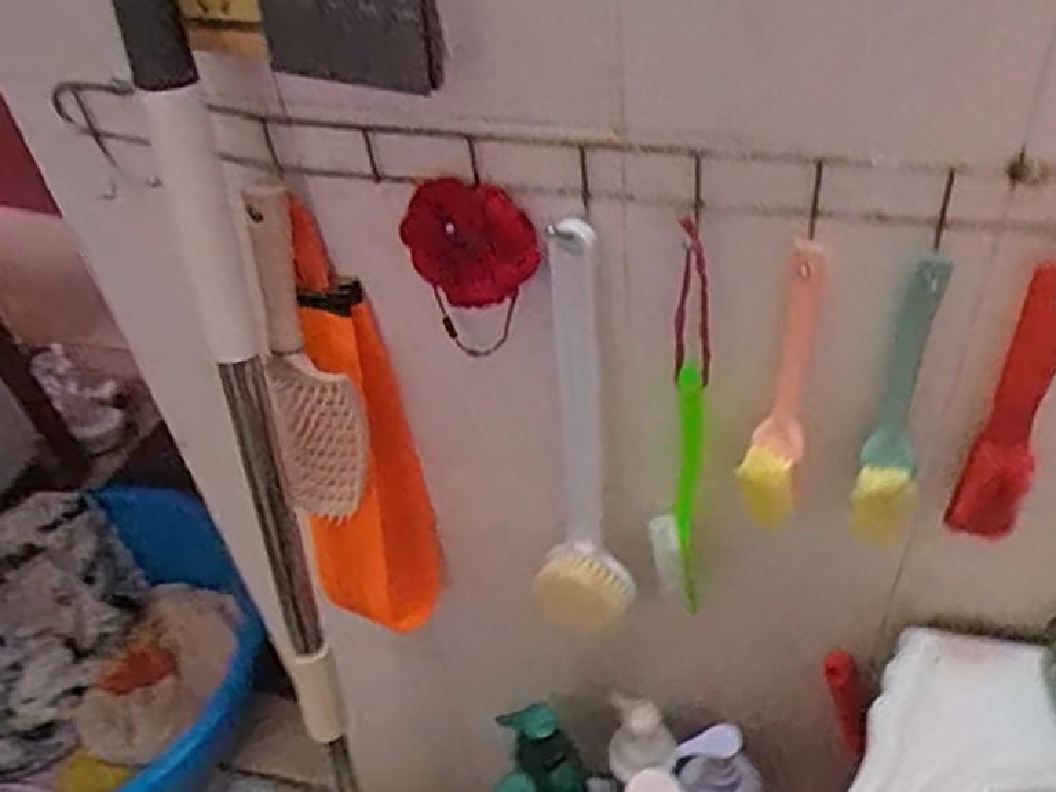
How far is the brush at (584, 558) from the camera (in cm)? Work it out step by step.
Opposite edges: (587, 222), (584, 629)
True size parallel to the image plane ≈ 29.4 cm
Apparent size = √((587 - 584)² + (629 - 222)²) = 407 px
Focal length ≈ 970 px
Depth = focal length · true size / apparent size = 970 · 29.4 / 407 = 70.1 cm
